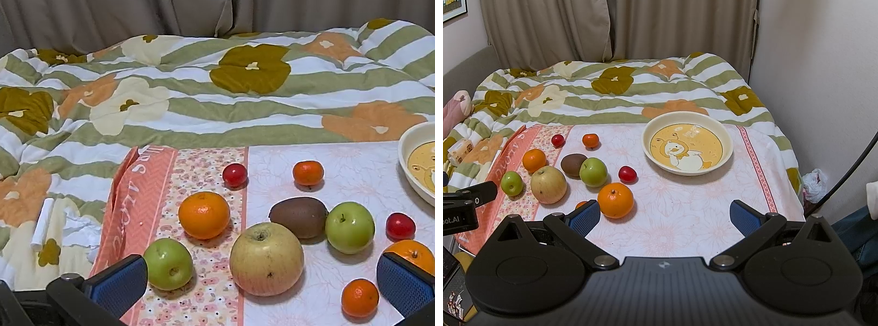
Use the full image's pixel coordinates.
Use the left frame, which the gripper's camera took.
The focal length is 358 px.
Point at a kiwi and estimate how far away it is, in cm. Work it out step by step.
Location: (298, 217)
Edges: (269, 218), (326, 218)
Apparent size = 326 - 269 = 57 px
Actual size ≈ 6.3 cm
Distance = focal length × actual size / apparent size = 358 × 6.3 / 57 = 39.6 cm
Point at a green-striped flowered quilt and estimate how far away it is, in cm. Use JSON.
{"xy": [219, 93], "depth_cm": 102.5}
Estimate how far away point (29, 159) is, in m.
0.855
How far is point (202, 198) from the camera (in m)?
0.392
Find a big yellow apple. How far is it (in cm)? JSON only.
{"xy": [266, 257], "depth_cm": 31.4}
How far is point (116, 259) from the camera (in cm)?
37.0
